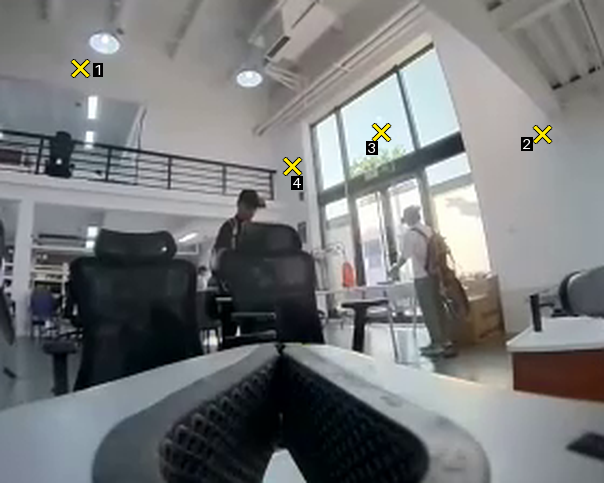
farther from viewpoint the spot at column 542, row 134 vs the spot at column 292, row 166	The spot at column 292, row 166
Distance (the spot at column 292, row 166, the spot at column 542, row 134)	15.2ft
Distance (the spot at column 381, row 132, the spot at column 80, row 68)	17.8ft
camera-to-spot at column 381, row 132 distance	17.9ft
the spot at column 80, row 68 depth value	14.0ft
